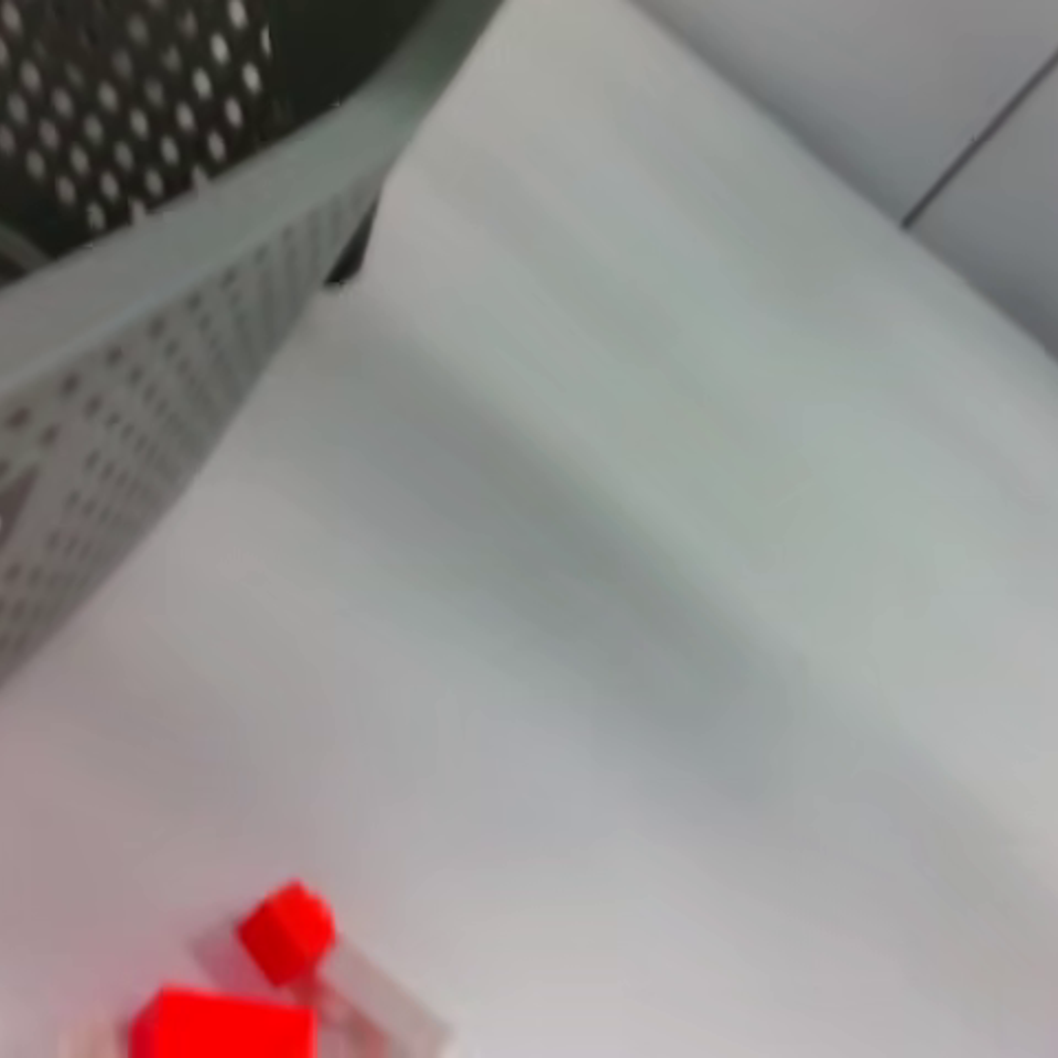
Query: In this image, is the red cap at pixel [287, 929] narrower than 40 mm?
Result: yes
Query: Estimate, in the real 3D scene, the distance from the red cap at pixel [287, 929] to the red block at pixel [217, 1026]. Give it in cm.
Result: Straight line: 2.5 cm.
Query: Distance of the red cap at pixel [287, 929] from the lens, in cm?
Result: The red cap at pixel [287, 929] sits about 27.7 cm away.
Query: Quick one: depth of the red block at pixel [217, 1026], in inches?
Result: That's 10.1 in.
